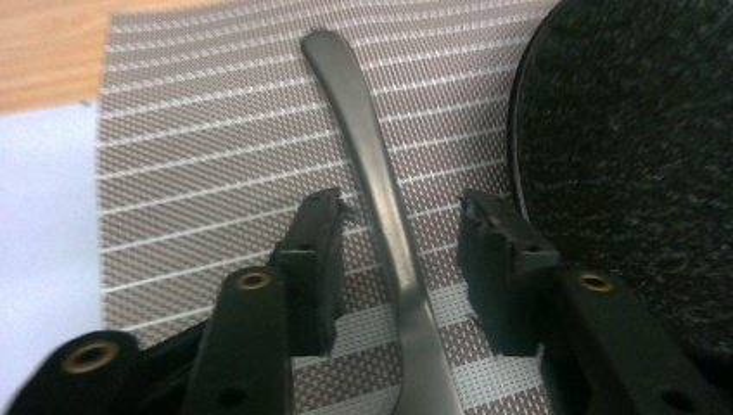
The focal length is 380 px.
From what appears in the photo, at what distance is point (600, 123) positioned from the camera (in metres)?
0.125

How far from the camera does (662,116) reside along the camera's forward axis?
0.131 metres

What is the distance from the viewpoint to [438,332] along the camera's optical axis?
0.111 metres

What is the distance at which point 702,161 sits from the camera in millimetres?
127

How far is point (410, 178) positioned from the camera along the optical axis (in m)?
0.130

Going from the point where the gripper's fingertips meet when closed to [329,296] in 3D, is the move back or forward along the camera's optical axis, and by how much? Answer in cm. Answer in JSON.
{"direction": "back", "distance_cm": 3.5}

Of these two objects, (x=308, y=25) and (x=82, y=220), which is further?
(x=308, y=25)

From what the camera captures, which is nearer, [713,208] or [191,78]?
[713,208]

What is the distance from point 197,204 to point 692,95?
17.8cm

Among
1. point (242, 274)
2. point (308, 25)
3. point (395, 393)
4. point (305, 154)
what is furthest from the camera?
point (308, 25)

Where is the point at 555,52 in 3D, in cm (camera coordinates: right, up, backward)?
(6.4, 5.2, -12.5)

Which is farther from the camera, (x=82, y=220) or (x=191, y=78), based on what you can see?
(x=191, y=78)

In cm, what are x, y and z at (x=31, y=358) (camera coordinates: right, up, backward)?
(-9.4, -4.2, -10.5)

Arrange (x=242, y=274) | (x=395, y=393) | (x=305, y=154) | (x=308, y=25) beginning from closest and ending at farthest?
1. (x=242, y=274)
2. (x=395, y=393)
3. (x=305, y=154)
4. (x=308, y=25)

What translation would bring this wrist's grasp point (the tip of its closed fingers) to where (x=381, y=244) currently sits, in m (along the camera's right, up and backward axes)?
(-0.005, -0.004, -0.006)

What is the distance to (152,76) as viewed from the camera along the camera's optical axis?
0.471 feet

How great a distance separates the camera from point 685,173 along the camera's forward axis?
0.410 ft

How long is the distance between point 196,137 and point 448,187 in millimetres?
91

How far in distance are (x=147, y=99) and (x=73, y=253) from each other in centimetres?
6.0

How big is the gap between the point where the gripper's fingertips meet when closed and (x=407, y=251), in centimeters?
0.8

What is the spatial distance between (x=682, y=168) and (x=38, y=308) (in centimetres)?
20.8

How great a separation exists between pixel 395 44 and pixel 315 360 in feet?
0.404

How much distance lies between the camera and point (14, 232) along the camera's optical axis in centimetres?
11.8

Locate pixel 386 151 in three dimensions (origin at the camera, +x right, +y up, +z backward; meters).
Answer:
(0.007, 0.020, -0.132)

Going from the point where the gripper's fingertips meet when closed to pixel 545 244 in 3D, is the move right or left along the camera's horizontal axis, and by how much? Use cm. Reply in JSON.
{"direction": "right", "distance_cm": 2.6}

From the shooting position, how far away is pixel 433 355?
10.8 centimetres
